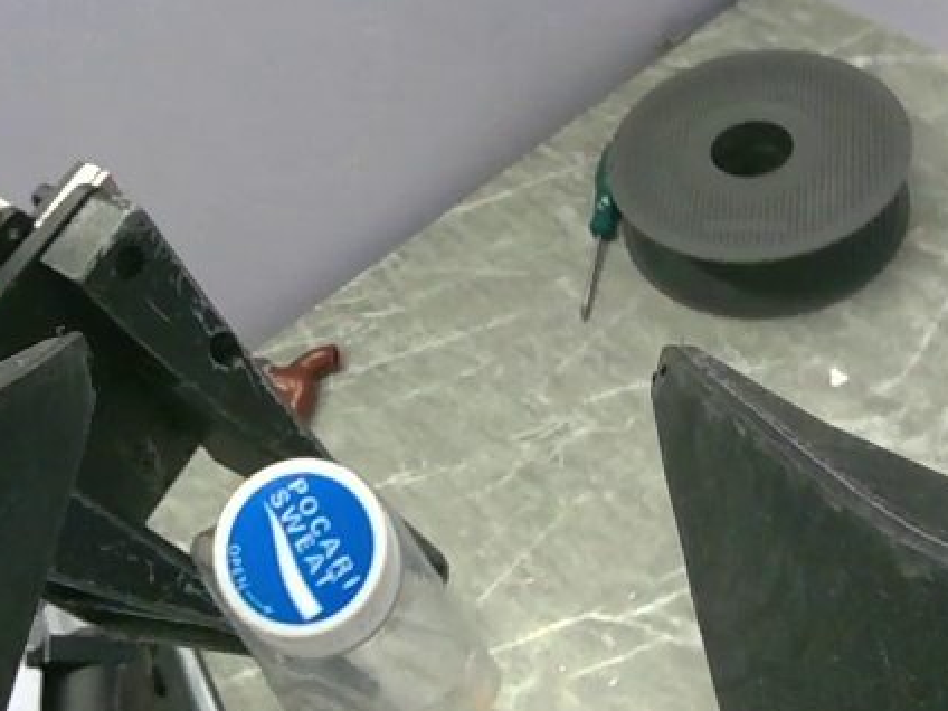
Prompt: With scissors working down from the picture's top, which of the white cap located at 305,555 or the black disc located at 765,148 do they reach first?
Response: the black disc

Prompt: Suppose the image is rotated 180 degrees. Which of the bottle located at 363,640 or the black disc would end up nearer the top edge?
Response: the bottle

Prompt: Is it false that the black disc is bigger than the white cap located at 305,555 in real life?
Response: no

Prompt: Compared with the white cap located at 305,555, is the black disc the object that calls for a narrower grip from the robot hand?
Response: no

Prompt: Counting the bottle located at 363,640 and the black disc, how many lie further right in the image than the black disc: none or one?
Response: none

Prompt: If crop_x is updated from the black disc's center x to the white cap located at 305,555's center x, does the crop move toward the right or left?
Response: left

